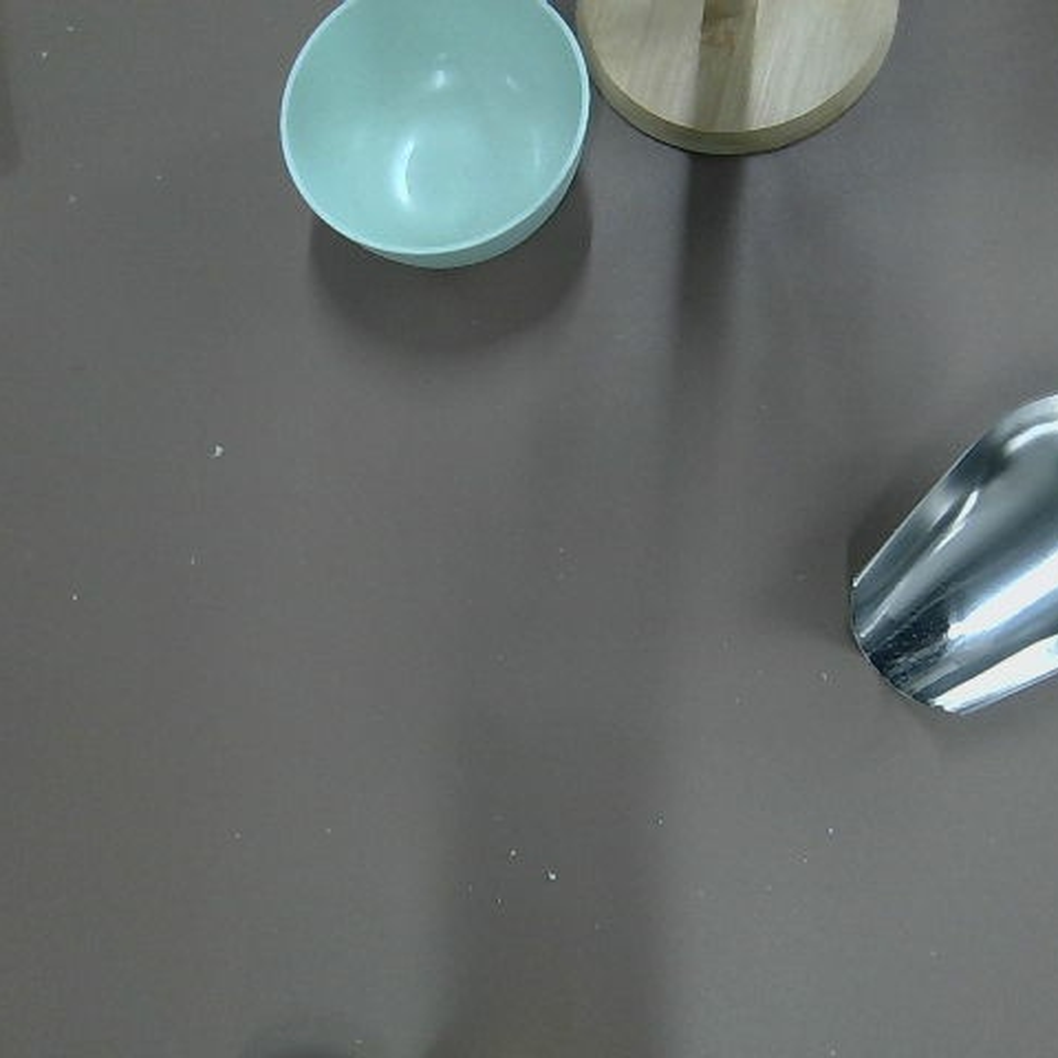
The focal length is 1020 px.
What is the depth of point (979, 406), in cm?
44.7
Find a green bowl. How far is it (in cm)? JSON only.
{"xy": [435, 115], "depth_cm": 48.5}
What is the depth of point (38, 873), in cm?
45.7
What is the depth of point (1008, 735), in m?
0.42
